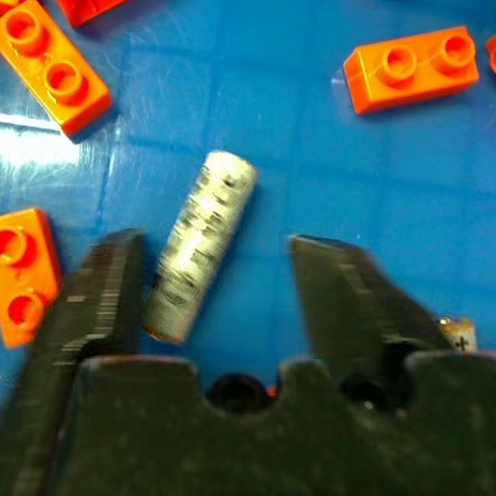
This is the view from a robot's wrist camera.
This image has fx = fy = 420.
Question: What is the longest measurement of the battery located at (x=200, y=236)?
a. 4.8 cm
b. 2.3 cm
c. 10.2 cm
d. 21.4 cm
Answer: a. 4.8 cm

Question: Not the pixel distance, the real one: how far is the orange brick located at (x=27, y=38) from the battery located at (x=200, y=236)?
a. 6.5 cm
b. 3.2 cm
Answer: a. 6.5 cm

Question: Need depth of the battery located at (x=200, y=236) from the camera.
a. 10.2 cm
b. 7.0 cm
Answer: a. 10.2 cm

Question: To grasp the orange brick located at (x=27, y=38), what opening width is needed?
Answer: 1.5 cm

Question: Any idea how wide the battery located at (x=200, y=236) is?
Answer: 1.4 cm

